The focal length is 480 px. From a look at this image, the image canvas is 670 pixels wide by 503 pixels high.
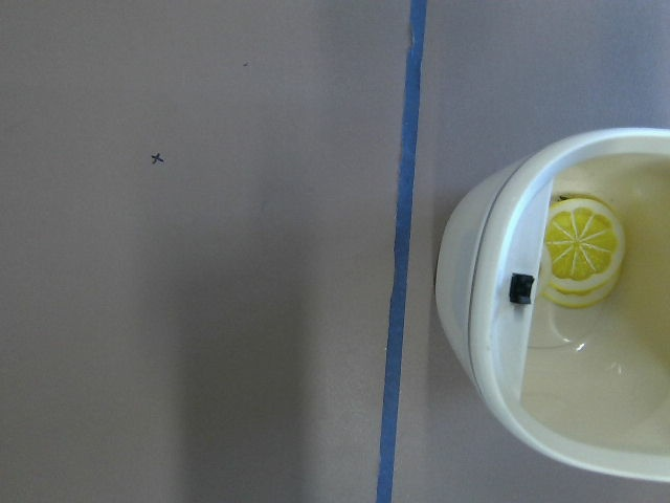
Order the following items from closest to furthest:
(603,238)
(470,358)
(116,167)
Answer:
(470,358), (603,238), (116,167)

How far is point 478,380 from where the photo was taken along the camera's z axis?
19.1cm

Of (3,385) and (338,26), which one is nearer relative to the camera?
(338,26)

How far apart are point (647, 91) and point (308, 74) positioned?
0.218 metres

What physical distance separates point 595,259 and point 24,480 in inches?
16.44

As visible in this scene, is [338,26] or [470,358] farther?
[338,26]

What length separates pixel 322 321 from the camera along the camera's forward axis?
32.6 centimetres

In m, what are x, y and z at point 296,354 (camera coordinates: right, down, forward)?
(-0.027, 0.071, 0.328)

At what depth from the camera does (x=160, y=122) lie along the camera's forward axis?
32.2 centimetres

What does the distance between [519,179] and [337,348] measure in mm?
182

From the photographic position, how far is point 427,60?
31.3cm

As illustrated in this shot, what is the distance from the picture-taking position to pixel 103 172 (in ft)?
1.069

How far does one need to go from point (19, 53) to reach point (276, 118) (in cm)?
18.0

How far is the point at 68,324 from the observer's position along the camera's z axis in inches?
13.12

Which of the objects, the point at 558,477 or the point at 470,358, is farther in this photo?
the point at 558,477

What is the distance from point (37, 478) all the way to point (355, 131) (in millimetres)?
329

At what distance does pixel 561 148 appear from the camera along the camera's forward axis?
7.12 inches

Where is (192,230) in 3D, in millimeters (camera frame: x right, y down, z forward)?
(-97, -13, 326)

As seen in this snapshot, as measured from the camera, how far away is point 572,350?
317 millimetres

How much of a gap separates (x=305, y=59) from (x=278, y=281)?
147mm

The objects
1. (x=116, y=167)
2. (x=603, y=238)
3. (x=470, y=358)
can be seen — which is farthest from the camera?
(x=116, y=167)

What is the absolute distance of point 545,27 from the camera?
12.18 inches

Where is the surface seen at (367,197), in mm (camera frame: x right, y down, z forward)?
(21, -35, 320)
